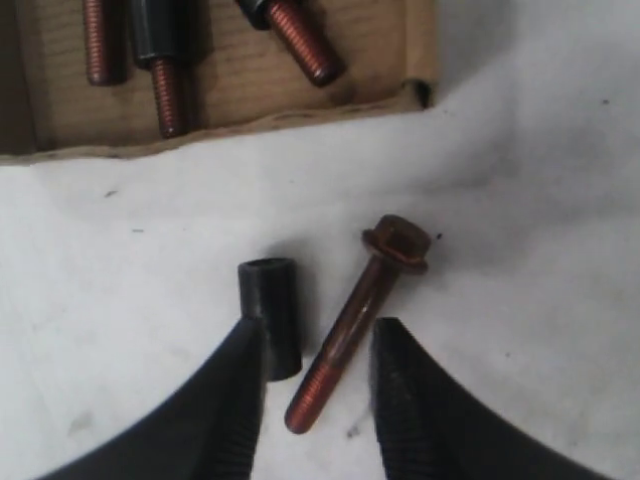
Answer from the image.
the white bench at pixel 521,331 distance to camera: 14.1cm.
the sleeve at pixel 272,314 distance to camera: 14.9cm.
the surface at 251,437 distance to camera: 10.3cm.
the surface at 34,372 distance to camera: 19.9cm.
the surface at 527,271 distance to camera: 13.8cm.
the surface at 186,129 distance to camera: 15.4cm.
